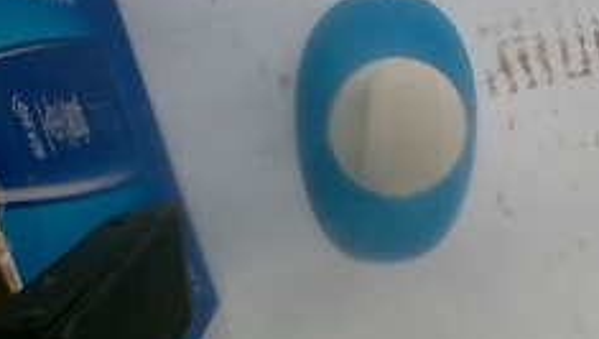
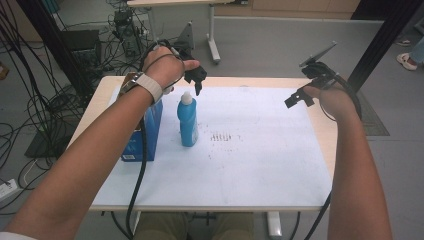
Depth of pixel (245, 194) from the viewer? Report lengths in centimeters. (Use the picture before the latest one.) Roughly 31.7 centimeters
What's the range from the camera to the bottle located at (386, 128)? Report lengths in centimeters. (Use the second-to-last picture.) Roughly 11.7 centimeters
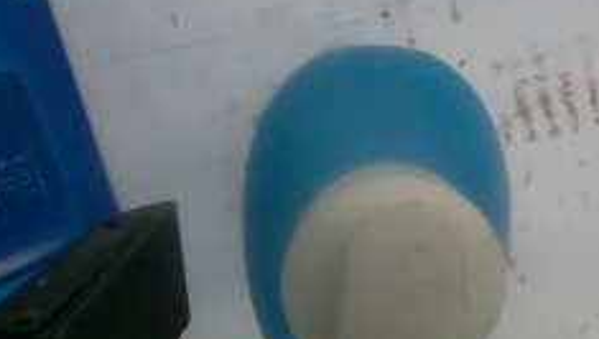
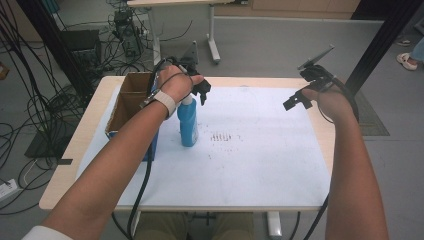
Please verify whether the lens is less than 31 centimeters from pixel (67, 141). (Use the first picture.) Yes
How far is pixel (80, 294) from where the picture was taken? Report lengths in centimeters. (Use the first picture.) Roughly 7.2 centimeters
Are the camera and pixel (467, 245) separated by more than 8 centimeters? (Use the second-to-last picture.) No
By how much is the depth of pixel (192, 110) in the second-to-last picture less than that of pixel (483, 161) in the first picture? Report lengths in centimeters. 5.1 centimeters
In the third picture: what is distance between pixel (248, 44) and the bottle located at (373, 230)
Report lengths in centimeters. Roughly 19.7 centimeters
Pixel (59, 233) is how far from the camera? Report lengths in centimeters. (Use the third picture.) Roughly 21.2 centimeters
